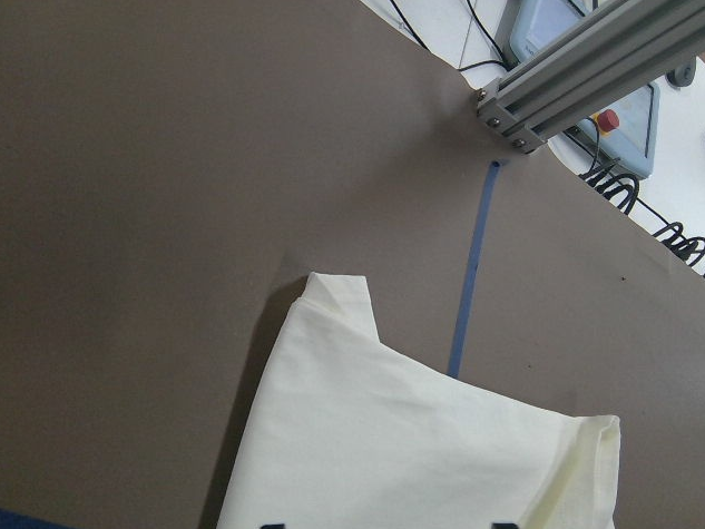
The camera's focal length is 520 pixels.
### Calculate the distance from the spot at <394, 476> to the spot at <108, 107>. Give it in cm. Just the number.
26.4

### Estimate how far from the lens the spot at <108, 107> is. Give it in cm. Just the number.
27.9

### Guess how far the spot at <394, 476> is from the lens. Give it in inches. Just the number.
12.1

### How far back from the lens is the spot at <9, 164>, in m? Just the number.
0.245

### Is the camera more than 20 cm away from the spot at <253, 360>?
Yes

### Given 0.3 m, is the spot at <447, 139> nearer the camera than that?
No

